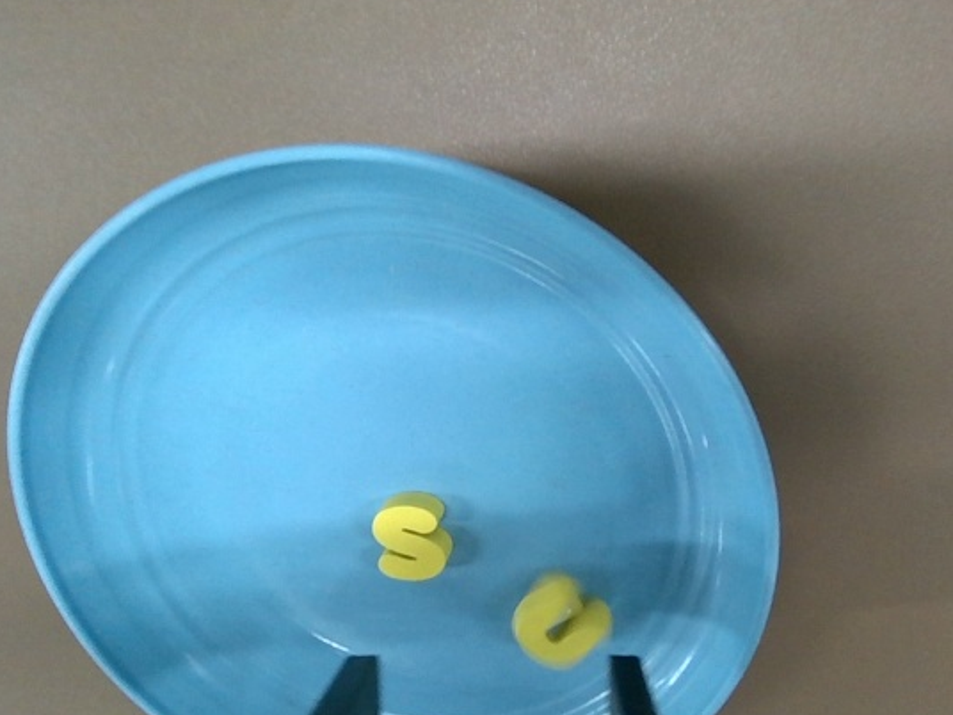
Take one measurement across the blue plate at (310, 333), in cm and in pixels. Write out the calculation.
Physical span ~ 19.1 cm
Edge pixels: (25, 337), (764, 624)
Span in pixels = sqrt((764 - 25)**2 + (624 - 337)**2) = 793 px
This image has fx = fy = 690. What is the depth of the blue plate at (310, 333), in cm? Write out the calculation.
Depth = focal length * physical span / span in pixels = 690 * 19.1 / 793 = 16.6 cm
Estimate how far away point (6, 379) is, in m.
0.191
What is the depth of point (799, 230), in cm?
15.9
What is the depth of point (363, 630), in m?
0.206
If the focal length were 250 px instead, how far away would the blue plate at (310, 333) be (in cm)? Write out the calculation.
Depth = focal length * physical span / span in pixels = 250 * 19.1 / 793 = 6.0 cm
